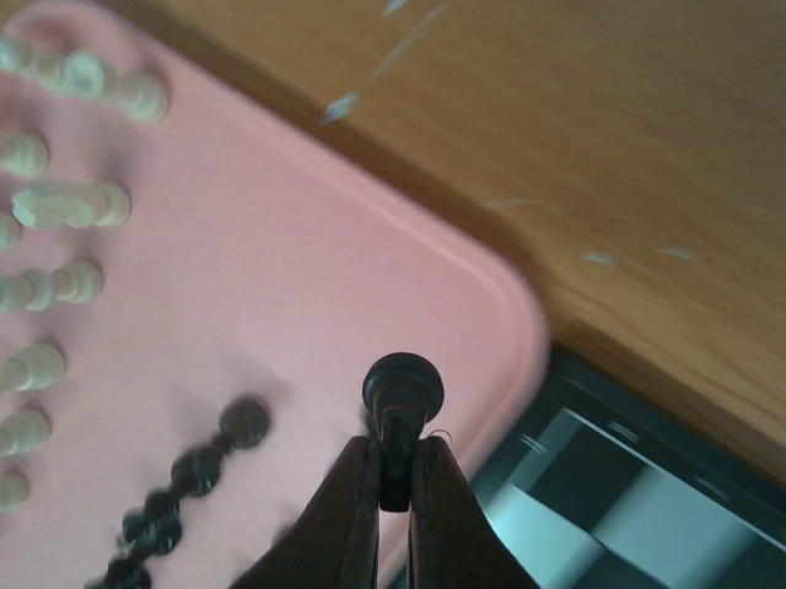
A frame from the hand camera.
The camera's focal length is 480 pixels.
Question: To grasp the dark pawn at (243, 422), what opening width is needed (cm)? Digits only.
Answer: 1.8

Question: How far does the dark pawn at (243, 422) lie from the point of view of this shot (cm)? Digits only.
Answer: 18.2

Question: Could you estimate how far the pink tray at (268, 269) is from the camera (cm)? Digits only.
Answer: 17.8

